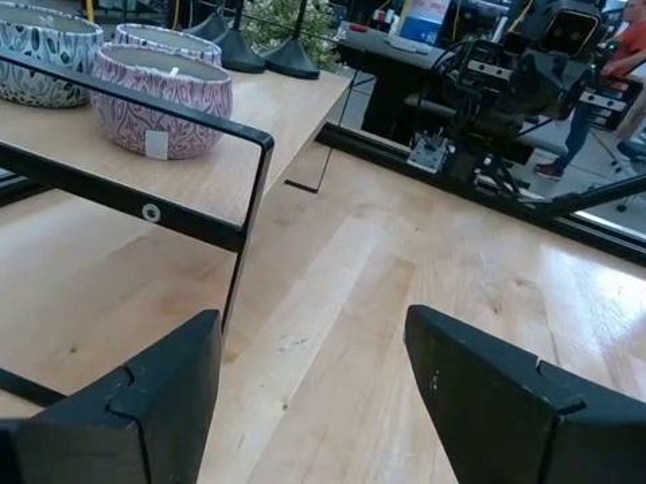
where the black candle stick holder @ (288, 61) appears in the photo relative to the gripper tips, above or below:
Above.
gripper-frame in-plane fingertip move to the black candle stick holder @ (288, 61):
1 centimeter right / 8 centimeters up.
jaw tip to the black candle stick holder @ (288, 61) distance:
37 centimeters.
